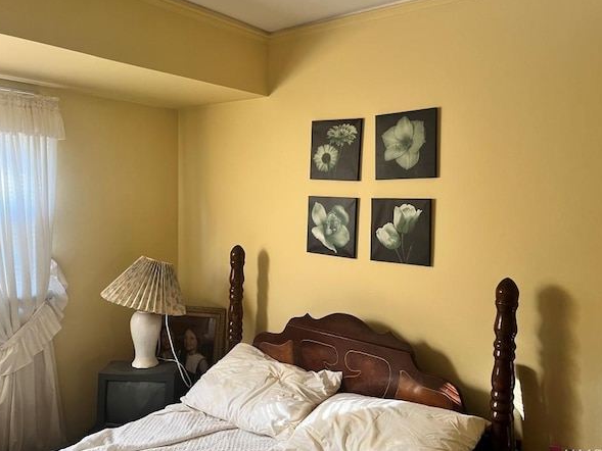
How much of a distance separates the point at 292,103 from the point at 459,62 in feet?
2.98

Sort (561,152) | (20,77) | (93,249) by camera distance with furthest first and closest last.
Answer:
(93,249), (20,77), (561,152)

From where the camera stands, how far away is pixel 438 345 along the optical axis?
91.0 inches

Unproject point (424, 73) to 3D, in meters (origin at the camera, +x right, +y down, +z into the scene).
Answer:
(0.54, -0.66, 2.32)

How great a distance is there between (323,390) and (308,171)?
1.08 meters

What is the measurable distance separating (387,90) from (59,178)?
173cm

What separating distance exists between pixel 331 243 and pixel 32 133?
1.53 meters

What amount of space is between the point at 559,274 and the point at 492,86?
0.79 meters

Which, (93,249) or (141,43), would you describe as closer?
(141,43)

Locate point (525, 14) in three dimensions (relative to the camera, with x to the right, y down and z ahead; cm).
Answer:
(87, -82, 204)

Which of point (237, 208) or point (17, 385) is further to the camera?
point (237, 208)

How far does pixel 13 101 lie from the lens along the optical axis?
98.3 inches

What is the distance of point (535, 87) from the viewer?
203 centimetres

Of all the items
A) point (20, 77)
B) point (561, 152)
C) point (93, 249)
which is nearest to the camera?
point (561, 152)

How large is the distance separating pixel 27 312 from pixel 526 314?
2271 mm

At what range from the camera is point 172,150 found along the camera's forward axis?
10.9 ft

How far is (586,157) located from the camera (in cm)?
192

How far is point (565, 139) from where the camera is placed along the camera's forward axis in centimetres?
196

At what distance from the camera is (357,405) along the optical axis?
6.97ft

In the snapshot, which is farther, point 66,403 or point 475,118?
point 66,403

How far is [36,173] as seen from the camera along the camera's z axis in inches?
103

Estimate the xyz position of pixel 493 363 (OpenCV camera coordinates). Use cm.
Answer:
(78, 57, 216)

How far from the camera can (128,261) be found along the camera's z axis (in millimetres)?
3125
